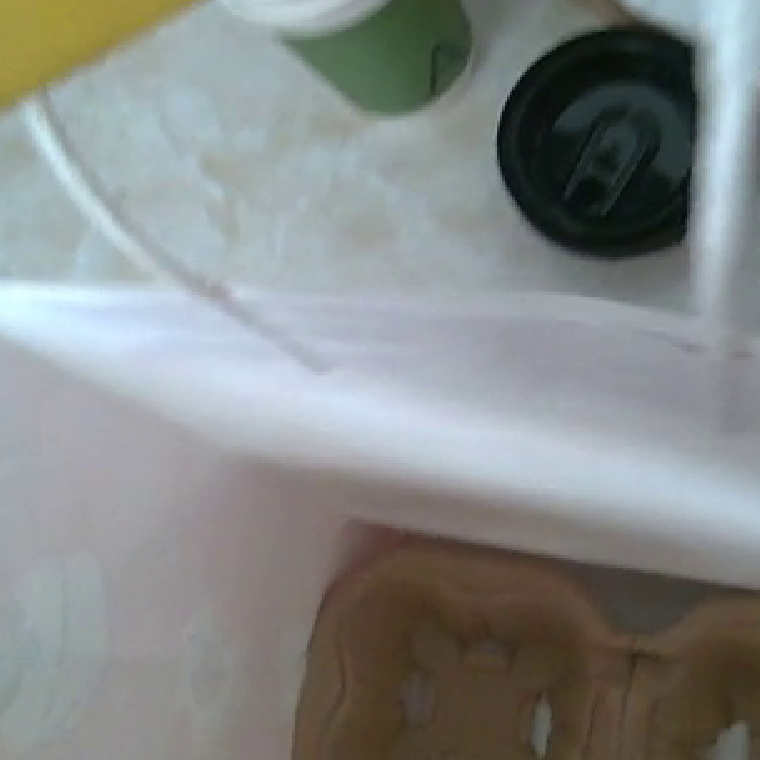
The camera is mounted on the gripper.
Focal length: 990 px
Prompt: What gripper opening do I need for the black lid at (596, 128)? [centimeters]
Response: about 7.6 centimeters

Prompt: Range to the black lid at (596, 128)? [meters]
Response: about 0.396 meters

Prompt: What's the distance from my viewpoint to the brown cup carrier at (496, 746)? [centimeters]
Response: about 34.3 centimeters

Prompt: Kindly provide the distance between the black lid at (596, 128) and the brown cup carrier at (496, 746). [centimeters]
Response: about 23.7 centimeters

